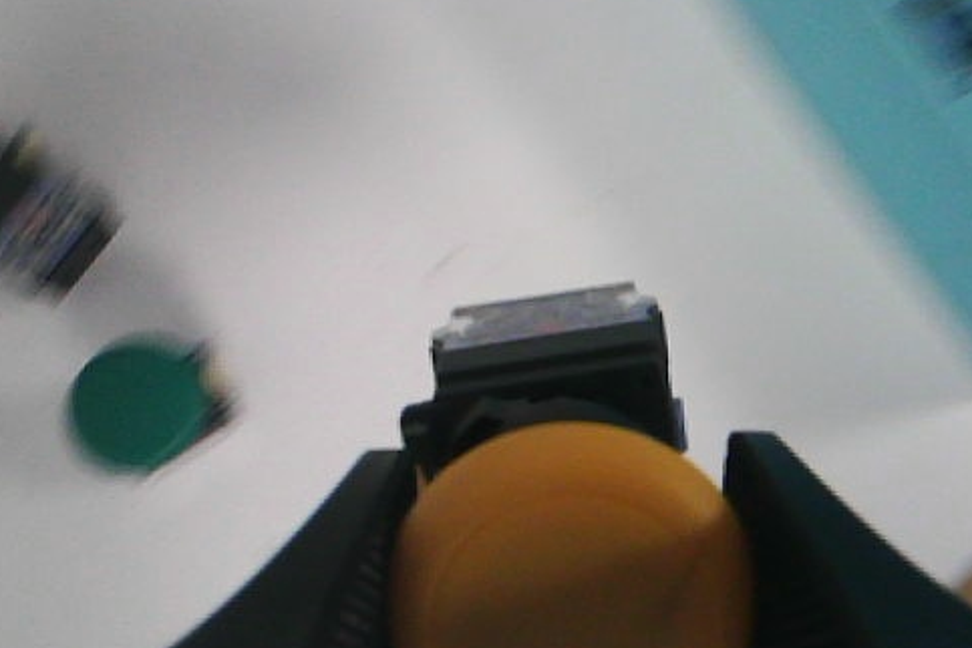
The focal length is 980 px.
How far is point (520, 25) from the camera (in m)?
0.420
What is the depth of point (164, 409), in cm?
29.5
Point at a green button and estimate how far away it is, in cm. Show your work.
Pixel: (143, 407)
Opposite edges: (115, 344), (164, 461)
Apparent size = sqrt((164 - 115)^2 + (461 - 344)^2) = 127 px
Real size ≈ 3.7 cm
Distance from the camera = focal length * real size / apparent size = 980 * 3.7 / 127 = 28.6 cm
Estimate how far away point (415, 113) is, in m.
0.405
